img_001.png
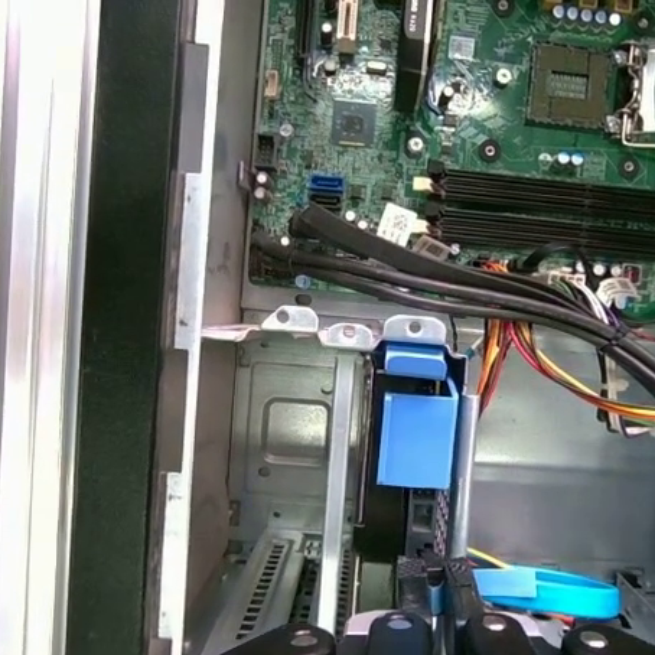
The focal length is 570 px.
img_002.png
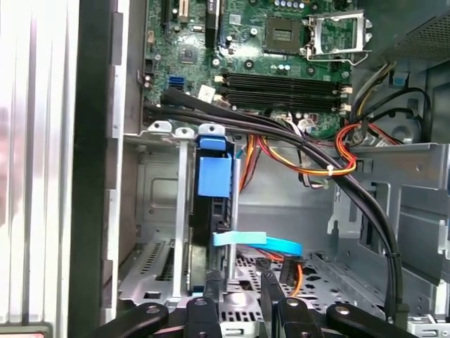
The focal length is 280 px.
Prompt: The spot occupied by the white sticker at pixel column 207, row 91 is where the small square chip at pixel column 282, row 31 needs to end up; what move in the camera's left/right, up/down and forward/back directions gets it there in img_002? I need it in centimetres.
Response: 8.4 cm left, 9.3 cm down and 7.1 cm back.

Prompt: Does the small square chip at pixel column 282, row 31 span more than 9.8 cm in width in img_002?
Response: No.

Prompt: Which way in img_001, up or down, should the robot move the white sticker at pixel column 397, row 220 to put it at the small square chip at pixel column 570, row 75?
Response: Up.

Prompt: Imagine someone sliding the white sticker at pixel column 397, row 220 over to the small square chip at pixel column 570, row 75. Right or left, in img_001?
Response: Right.

